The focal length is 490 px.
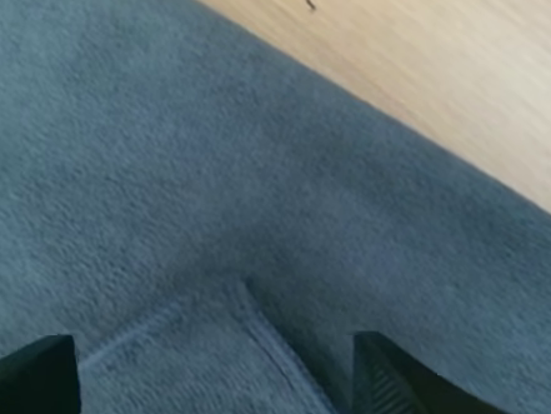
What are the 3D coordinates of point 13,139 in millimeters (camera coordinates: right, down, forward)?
(-84, -22, 155)

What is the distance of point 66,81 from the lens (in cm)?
15.2

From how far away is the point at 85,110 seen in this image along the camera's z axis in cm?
15.1

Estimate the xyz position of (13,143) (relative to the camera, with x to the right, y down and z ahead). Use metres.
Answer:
(-0.084, -0.020, 0.155)

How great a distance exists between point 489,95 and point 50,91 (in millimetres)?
133

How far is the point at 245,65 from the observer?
142 mm

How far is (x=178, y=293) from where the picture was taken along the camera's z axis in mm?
142

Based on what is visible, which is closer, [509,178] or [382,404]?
[382,404]

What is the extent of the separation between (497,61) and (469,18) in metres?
0.016

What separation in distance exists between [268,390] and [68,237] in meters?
0.077

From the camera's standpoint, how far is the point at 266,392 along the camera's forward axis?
0.447 ft

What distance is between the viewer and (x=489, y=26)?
0.474 ft

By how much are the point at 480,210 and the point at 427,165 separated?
1.9 centimetres

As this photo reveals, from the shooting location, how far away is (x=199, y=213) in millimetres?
144

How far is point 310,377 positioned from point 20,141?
0.116 m

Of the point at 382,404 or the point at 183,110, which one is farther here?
the point at 183,110

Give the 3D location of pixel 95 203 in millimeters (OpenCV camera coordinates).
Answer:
(-56, -1, 149)

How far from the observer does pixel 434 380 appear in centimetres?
8.4

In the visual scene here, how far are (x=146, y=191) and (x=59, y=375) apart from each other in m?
0.060

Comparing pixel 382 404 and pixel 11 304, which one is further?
pixel 11 304

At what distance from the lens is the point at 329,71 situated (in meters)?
0.150
